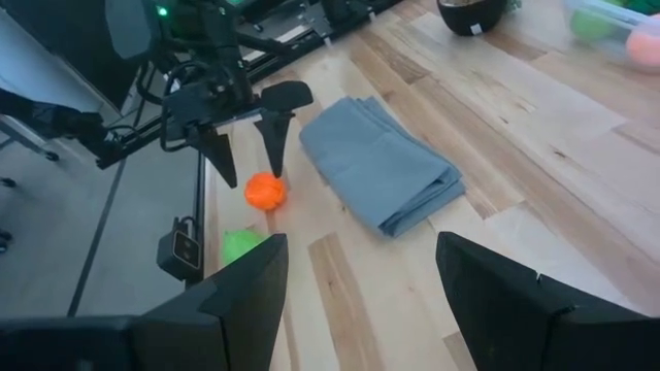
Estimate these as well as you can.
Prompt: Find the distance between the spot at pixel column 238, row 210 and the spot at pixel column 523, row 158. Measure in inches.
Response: 14 inches

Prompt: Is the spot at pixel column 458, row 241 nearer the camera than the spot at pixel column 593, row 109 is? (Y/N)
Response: Y

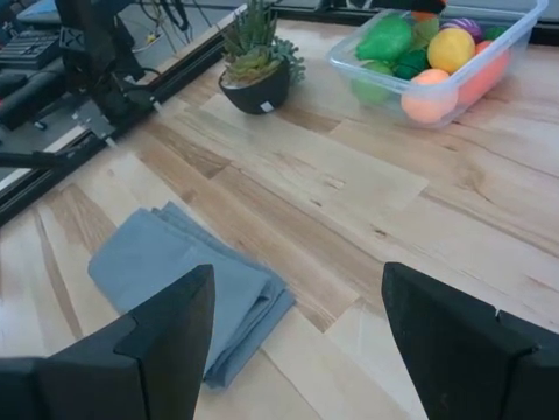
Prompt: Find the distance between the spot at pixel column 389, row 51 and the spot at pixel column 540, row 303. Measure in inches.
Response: 12 inches

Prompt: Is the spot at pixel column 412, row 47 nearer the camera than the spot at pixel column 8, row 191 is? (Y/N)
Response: Y

